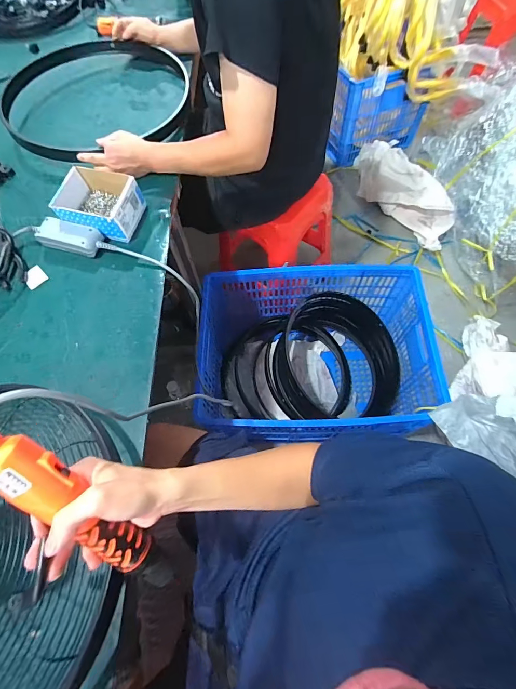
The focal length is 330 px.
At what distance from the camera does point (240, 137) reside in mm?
620

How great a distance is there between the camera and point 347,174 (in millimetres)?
1660

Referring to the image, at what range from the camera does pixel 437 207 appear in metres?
1.526

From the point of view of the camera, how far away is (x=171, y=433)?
2.355ft

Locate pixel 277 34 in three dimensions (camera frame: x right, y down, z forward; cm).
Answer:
(3.1, -49.4, 53.0)

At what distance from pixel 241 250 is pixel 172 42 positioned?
597mm

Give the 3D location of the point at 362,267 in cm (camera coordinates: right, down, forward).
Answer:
(32.4, -23.9, 103.5)

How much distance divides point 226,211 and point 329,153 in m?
1.109

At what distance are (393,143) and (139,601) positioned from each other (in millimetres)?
1993

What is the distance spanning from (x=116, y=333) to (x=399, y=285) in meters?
0.869

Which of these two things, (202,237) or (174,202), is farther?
(202,237)

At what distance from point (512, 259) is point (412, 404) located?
726 mm

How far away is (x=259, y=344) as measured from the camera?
48.60 inches

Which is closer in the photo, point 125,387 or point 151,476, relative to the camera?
point 151,476

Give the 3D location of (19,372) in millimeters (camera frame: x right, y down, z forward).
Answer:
(-403, 47, 563)

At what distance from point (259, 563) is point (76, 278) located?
584 millimetres

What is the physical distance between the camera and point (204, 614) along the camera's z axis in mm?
519

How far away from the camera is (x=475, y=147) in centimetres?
136.4

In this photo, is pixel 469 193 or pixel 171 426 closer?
pixel 171 426

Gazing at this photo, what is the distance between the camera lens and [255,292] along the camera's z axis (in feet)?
3.659

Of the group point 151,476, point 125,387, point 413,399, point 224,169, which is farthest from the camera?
point 413,399

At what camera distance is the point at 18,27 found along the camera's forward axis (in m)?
1.010

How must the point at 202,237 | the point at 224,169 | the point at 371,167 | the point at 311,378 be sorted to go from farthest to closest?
the point at 371,167 → the point at 202,237 → the point at 311,378 → the point at 224,169
